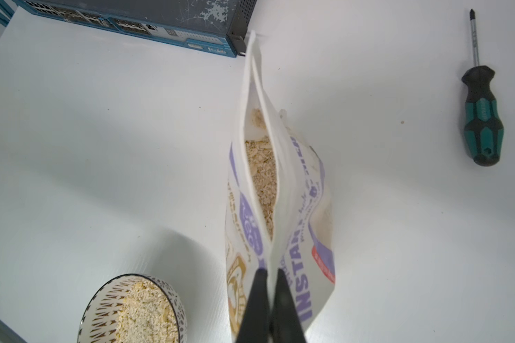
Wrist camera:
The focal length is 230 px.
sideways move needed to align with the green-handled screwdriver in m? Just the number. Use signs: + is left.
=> -0.214
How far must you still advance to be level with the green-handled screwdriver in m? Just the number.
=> 0.157
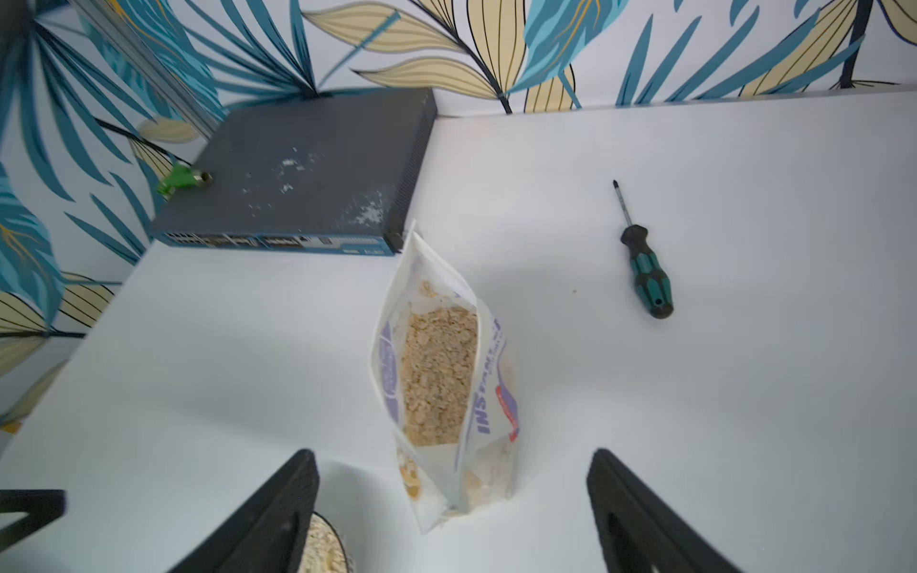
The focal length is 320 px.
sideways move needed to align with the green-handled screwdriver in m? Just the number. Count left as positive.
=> -0.196
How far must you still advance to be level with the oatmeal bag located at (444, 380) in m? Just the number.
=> 0.107
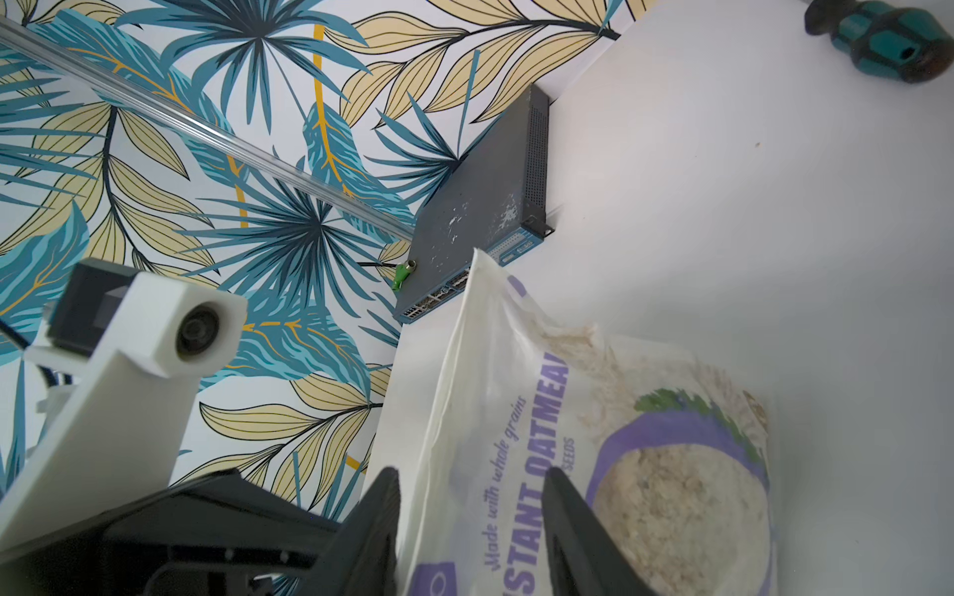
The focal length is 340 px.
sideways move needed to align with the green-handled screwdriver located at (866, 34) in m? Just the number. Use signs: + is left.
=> -0.239
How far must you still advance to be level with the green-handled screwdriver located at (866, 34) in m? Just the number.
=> 0.186
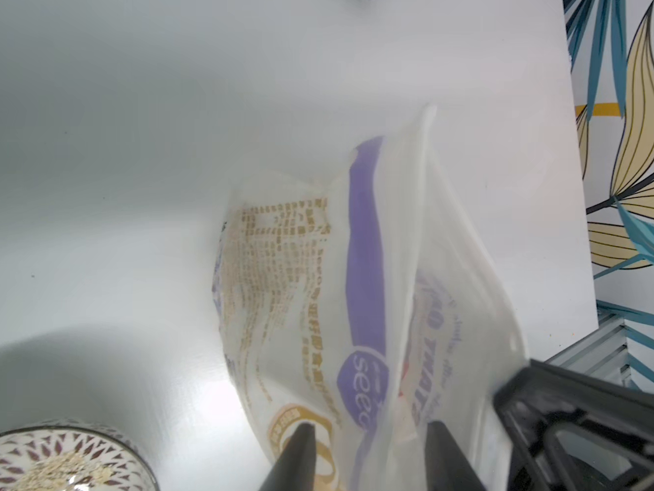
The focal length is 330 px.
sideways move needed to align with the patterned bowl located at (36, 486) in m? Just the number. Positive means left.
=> +0.191
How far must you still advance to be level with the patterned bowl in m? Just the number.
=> 0.050
